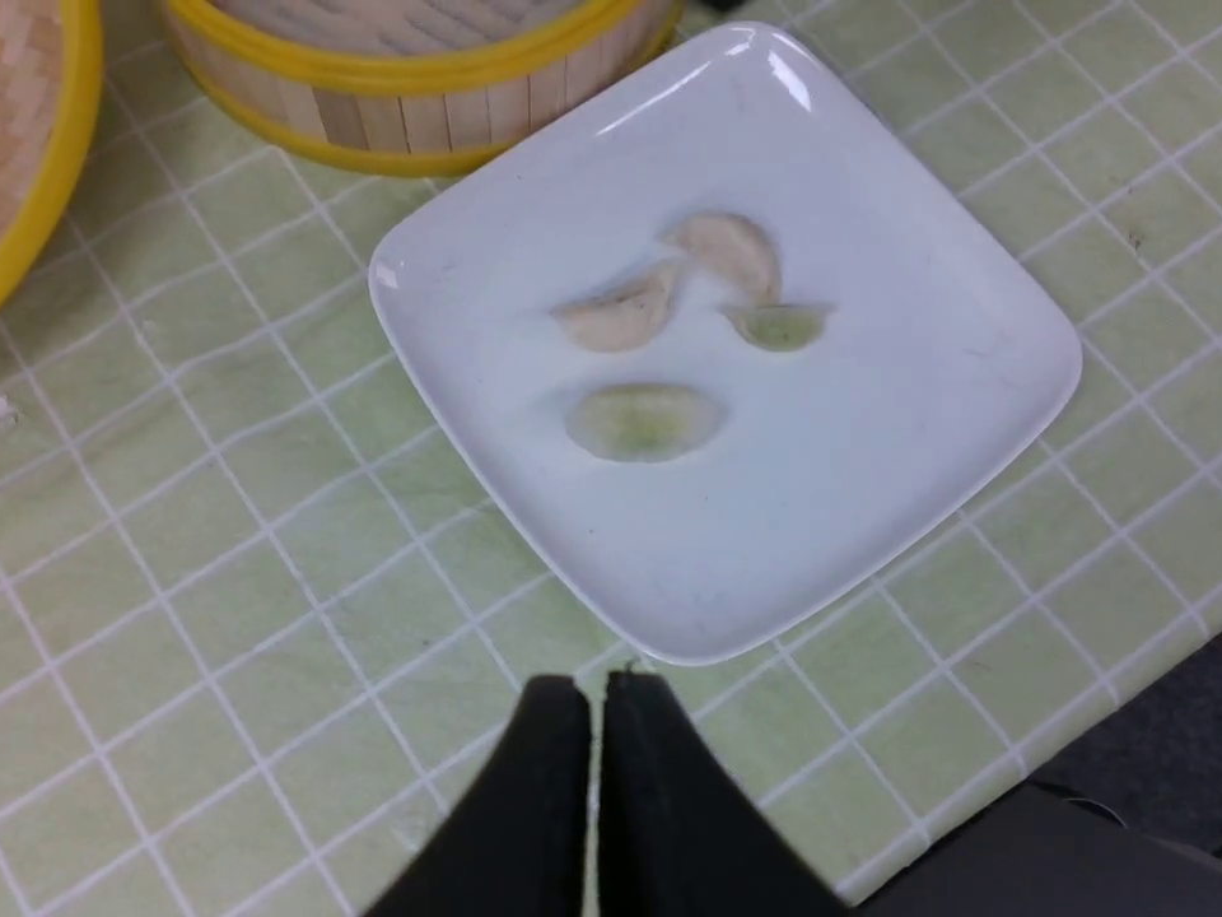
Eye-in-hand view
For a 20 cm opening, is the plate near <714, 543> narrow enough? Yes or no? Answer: no
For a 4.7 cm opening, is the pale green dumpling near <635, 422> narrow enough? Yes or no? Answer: yes
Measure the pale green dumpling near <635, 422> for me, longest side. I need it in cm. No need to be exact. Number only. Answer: 7
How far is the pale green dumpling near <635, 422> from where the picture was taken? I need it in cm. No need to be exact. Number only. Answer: 46
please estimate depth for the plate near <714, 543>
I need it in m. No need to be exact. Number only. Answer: 0.46
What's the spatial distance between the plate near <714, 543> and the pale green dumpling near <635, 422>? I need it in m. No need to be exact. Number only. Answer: 0.06
